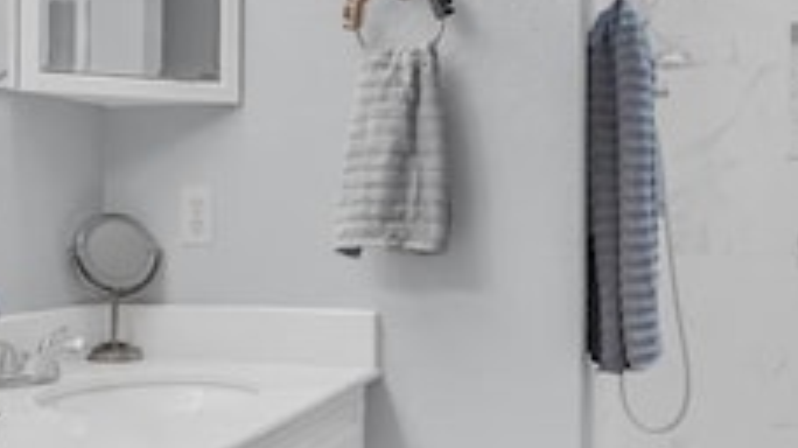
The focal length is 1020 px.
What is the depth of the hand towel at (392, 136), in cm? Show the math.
Endpoints: (393, 47), (393, 252)
Real size ~ 36.0 cm
Apparent size = 252 - 47 = 205 px
Depth = focal length * real size / apparent size = 1020 * 36.0 / 205 = 179.1 cm
